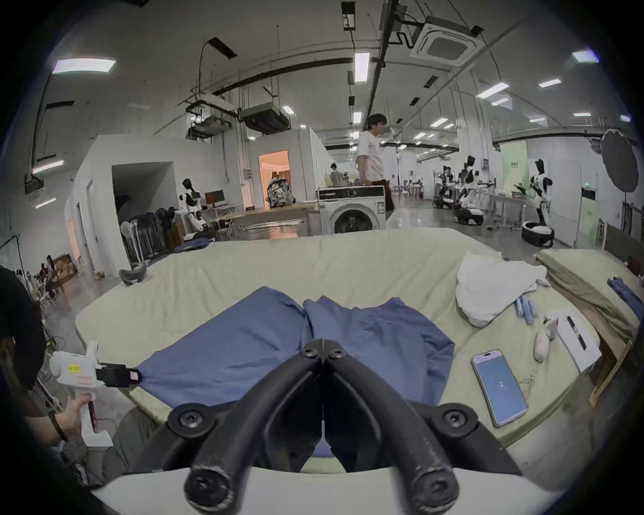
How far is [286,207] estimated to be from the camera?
157.4cm

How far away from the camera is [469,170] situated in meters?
3.018

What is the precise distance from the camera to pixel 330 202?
5.296 ft

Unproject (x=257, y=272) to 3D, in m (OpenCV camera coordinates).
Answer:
(-0.260, 0.057, 0.734)

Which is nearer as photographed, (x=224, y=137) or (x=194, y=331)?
(x=194, y=331)

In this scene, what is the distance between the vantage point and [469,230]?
2962 mm

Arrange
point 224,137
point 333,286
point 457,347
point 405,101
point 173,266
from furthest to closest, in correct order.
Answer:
point 405,101, point 224,137, point 173,266, point 333,286, point 457,347

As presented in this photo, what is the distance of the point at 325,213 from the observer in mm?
1654

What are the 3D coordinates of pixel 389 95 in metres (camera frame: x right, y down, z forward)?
(2.951, -7.146, 6.014)

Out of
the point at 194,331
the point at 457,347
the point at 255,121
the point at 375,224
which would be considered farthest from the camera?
the point at 255,121

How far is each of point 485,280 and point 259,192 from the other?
7.068 meters

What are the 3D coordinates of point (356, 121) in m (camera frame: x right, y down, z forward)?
(1.353, -5.330, 6.139)

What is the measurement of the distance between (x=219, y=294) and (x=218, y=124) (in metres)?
6.235

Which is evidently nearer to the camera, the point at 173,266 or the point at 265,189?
the point at 173,266

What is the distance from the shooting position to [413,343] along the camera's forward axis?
0.301m

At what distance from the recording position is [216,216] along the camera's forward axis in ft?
16.760

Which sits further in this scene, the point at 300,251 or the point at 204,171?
the point at 204,171

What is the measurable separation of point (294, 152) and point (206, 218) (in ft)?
11.858

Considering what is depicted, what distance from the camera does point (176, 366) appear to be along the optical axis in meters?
0.286

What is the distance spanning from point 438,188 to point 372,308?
7139 mm

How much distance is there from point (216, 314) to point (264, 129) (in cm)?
662.9

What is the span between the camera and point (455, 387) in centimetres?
21.2

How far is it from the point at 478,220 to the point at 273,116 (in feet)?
19.711
